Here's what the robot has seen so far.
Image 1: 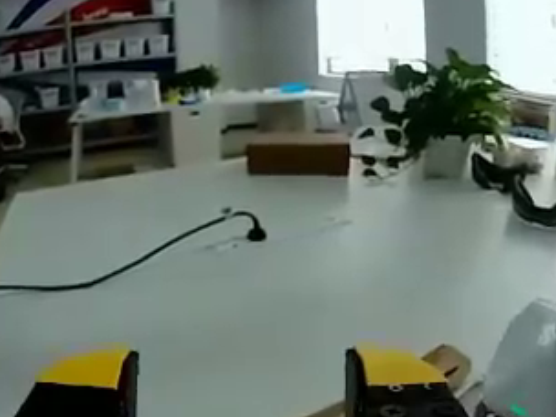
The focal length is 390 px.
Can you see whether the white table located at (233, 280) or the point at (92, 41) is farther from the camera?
My answer is the point at (92, 41).
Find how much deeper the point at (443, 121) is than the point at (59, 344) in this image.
The point at (443, 121) sits 24.1 inches further back.
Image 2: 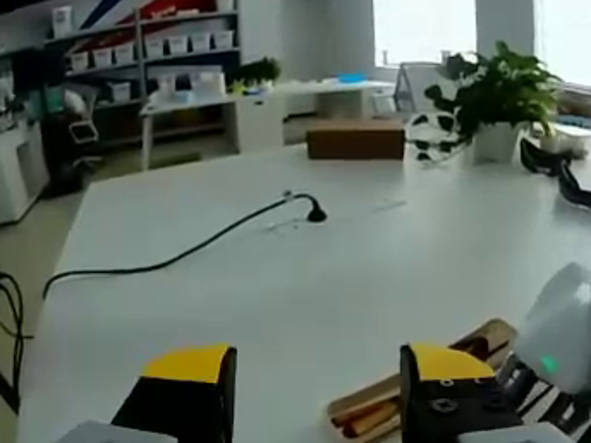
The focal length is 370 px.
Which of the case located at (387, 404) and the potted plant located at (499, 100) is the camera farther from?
The potted plant is farther.
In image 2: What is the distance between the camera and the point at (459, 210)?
Depth: 28.0 inches.
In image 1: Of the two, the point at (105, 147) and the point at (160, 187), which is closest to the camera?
Looks like the point at (160, 187).
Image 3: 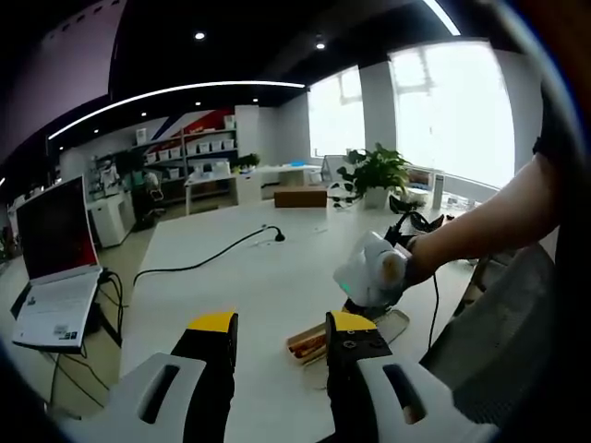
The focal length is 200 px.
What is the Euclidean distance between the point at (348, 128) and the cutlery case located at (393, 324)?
Just about 154.3 inches.
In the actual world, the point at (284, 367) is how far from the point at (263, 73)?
Approximately 200.8 inches.
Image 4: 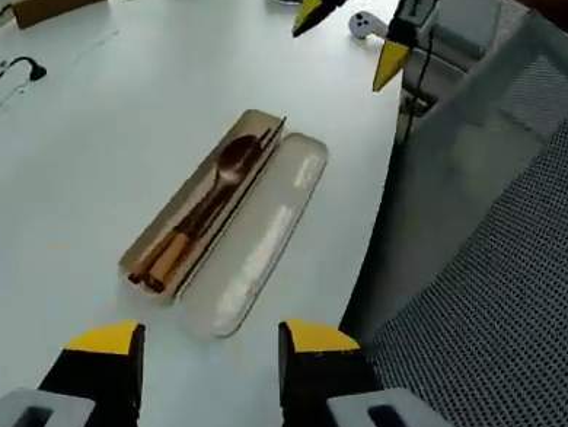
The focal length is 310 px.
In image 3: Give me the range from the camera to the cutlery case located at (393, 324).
Roughly 12.4 inches.
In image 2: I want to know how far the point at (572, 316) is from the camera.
That's 6.0 inches.
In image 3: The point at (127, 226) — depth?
The point at (127, 226) sits about 127.0 inches away.
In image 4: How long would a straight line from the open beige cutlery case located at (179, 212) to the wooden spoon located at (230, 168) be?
That's roughly 2.6 inches.
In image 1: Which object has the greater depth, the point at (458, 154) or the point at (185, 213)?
It would be the point at (458, 154).
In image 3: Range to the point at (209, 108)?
Around 206.9 inches.
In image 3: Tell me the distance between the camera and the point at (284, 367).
Close to 10.3 inches.
